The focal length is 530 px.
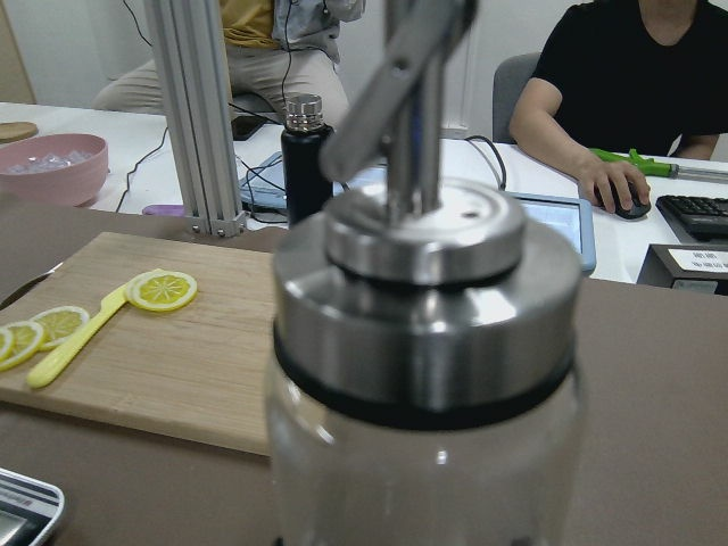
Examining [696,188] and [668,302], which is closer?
[668,302]

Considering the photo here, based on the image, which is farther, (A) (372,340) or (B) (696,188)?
(B) (696,188)

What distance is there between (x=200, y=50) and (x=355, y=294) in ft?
1.318

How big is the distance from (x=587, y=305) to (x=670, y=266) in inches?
7.98

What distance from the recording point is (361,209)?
0.236m

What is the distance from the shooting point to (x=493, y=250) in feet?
0.752

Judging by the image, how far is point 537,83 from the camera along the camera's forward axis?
3.940 feet

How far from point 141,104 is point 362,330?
149.3cm

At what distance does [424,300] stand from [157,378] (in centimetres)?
28.4

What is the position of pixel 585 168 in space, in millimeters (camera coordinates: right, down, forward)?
(410, -191, 982)

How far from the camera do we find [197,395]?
1.323 feet

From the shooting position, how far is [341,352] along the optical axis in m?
0.219

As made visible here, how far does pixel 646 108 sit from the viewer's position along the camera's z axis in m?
1.223

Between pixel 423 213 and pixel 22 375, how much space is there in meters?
0.373

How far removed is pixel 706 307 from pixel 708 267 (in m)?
0.152

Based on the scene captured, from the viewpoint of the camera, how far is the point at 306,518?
24.4 cm

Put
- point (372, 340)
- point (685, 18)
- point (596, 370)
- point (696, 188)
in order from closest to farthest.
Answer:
point (372, 340) < point (596, 370) < point (696, 188) < point (685, 18)

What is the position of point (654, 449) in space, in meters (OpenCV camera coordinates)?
(0.209, 0.129, 0.379)

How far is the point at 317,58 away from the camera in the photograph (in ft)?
4.986

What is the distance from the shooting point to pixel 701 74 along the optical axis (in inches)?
47.10

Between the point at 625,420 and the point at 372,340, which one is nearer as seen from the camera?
the point at 372,340

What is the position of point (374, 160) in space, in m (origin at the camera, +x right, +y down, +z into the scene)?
(0.004, -0.044, 0.209)

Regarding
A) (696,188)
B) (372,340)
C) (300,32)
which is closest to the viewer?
(372,340)
